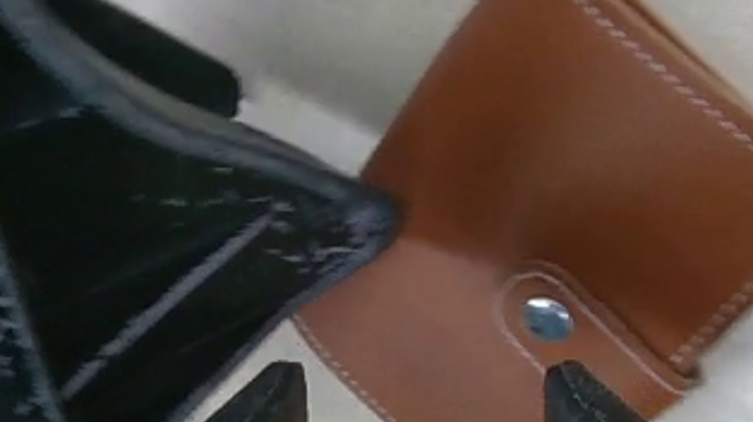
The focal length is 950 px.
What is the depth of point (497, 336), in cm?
18.9
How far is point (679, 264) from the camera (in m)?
0.167
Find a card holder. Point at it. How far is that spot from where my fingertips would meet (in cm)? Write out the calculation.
Where the fingertips would meet: pixel (423, 379), depth ≈ 15.0 cm
Card holder: pixel (595, 231), depth ≈ 17.2 cm
Ahead = object depth - fingertip depth = 17.2 - 15.0 = 2.2 cm
Right of the fingertips ≈ 3.1 cm
Down from the fingertips ≈ -2.4 cm
Total distance = √(ahead² + right² + down²) = √(2.2² + 3.1² + (-2.4)²) = 4.5 cm
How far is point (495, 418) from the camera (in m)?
0.197
